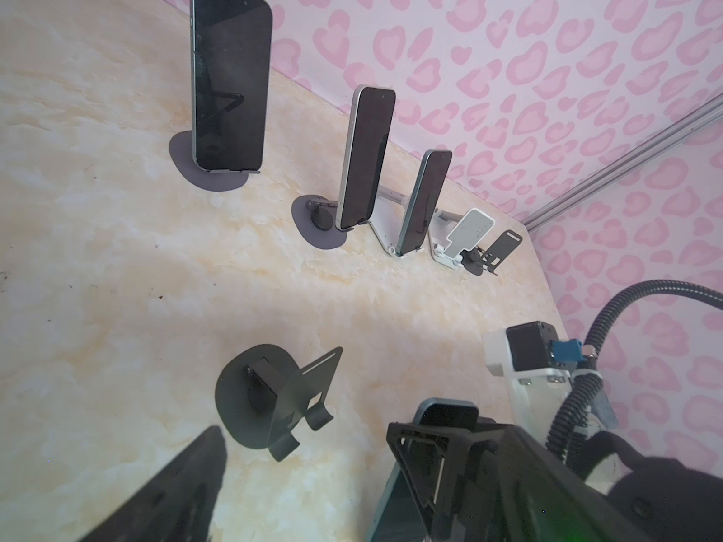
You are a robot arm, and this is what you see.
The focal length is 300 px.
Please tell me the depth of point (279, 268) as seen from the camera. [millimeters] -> Around 354 mm.
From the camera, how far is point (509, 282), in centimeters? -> Around 68.1 cm.
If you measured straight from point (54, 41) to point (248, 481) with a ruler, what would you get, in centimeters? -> Around 45.3 cm.
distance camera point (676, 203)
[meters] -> Around 0.667 m.
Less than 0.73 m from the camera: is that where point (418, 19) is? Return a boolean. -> True
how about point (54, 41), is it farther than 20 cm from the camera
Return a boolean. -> True
